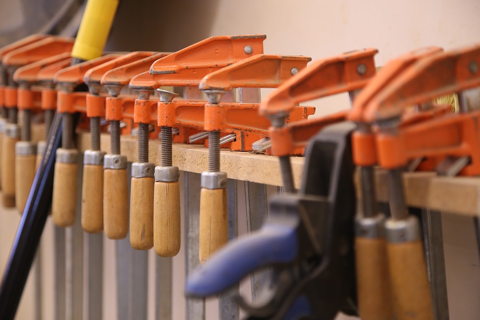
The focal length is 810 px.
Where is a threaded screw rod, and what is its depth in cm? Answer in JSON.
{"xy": [214, 151], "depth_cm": 80.9}
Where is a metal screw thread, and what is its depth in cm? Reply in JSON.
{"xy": [397, 195], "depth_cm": 63.5}
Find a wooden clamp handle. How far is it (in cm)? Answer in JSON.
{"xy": [141, 206], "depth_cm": 90.6}
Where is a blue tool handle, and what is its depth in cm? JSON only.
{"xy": [243, 258], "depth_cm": 59.7}
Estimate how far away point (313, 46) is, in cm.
101.1
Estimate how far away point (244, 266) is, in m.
0.597
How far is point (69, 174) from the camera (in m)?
1.088
